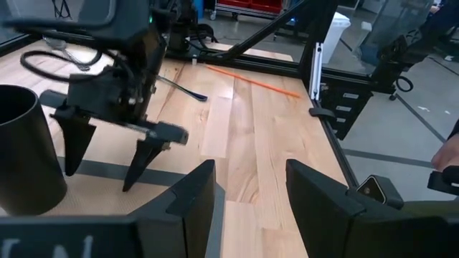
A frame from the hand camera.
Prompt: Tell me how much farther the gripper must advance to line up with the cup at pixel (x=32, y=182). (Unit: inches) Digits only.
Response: 4.3

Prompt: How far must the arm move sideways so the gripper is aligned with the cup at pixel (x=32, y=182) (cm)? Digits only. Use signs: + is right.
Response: -21.7

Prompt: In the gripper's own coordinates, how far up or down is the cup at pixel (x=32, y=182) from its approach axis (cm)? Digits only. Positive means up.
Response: -7.6

